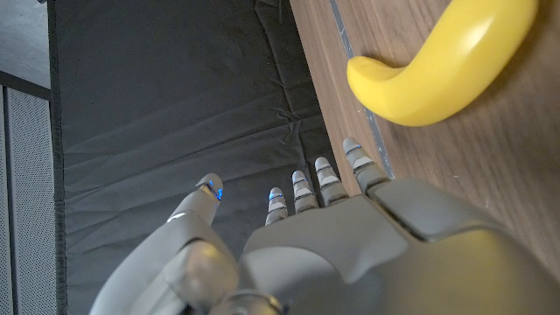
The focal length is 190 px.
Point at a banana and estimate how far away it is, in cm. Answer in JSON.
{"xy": [442, 65], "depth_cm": 9.3}
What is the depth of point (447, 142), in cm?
13.6
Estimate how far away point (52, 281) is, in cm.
55.6
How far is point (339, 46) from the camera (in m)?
0.284
